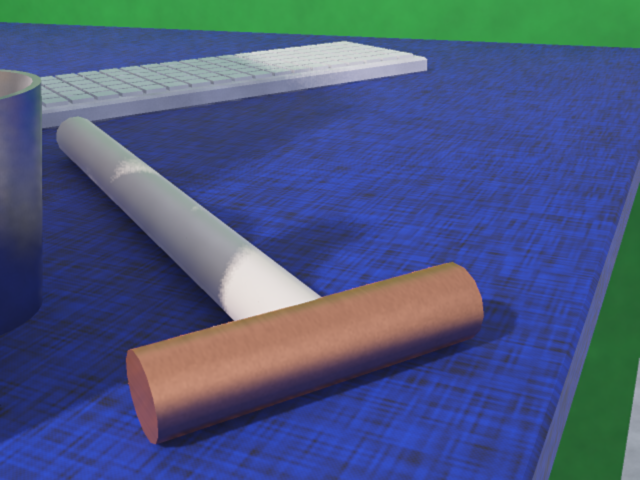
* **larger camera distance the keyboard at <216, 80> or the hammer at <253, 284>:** The keyboard
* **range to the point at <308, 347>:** 0.224 meters
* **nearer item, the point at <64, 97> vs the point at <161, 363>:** The point at <161, 363>
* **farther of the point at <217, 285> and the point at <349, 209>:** The point at <349, 209>
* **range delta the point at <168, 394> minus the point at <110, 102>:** -0.372 meters
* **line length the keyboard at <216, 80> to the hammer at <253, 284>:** 0.402 meters
